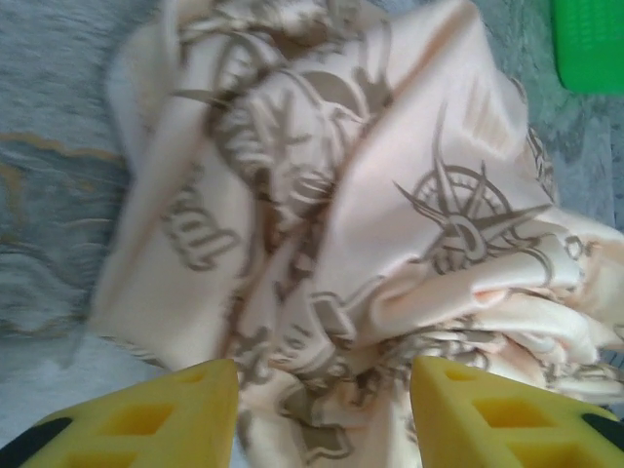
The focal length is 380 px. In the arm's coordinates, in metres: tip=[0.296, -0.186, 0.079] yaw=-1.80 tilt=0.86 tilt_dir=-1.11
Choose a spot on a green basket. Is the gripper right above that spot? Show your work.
Green basket: pixel (588, 24)
Spot straight below the gripper: (251, 353)
Gap right in the picture ≈ 0.369 m
Gap up in the picture ≈ 0.253 m
Picture right, in the arm's axes = (cos(yaw), sin(yaw)) = (cos(-1.80), sin(-1.80)) = (-0.227, -0.974)
Picture up, in the arm's axes = (-sin(yaw), cos(yaw)) = (0.974, -0.227)
Move = gap right * picture right + gap up * picture up = 0.369 * (-0.227, -0.974) + 0.253 * (0.974, -0.227) = (0.163, -0.417) m
New position = tip + move = (0.296, -0.186) + (0.163, -0.417) = (0.459, -0.603) m
Length of the move = sqrt(0.163^2 + (-0.417)^2) = 0.448 m
Lined up (within 0.02 m)? 0.448 >= 0.02, so no
